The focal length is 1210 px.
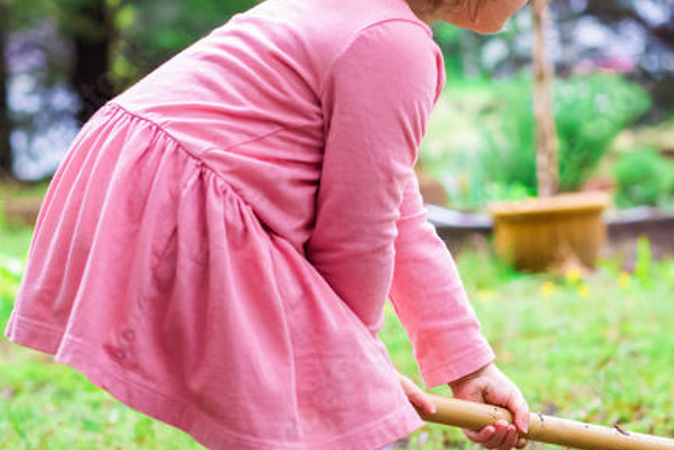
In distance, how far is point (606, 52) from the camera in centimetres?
894

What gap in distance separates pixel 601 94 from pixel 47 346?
528 cm

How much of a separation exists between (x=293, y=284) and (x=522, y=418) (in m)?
0.39

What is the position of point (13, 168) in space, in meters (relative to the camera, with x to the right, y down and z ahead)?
(-2.63, -0.46, 9.98)

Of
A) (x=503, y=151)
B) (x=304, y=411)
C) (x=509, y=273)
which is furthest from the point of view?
(x=503, y=151)

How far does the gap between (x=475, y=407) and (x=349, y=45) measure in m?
0.52

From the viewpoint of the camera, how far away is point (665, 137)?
364 inches

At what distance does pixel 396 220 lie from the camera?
1.54m

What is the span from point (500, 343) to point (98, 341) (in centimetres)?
245

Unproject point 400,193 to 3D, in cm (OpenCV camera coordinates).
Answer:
(8, -4, 152)

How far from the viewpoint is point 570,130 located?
6029 millimetres

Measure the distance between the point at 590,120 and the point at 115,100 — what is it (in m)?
4.75

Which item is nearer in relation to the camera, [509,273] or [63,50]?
[509,273]

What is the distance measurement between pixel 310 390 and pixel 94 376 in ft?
0.85

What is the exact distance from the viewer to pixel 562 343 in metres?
3.69

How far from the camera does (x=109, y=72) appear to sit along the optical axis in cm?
947

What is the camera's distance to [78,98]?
31.5 feet

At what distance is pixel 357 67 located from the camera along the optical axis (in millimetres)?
1478

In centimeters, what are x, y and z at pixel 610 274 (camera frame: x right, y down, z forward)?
(113, 21, 493)

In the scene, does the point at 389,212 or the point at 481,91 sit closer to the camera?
the point at 389,212

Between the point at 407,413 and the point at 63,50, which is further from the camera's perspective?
the point at 63,50

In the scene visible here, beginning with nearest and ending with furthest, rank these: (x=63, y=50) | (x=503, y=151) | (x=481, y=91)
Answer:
(x=503, y=151) < (x=481, y=91) < (x=63, y=50)

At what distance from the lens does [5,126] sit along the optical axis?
32.4ft
